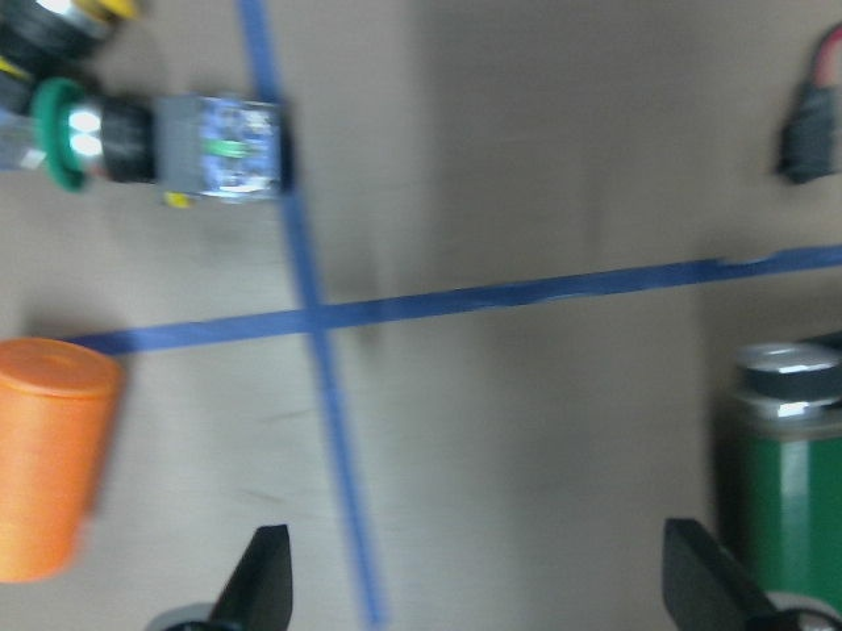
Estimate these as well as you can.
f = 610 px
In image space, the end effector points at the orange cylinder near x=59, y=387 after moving up.
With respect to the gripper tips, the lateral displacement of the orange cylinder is fourteen centimetres left.
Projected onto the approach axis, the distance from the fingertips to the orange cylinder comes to six centimetres.
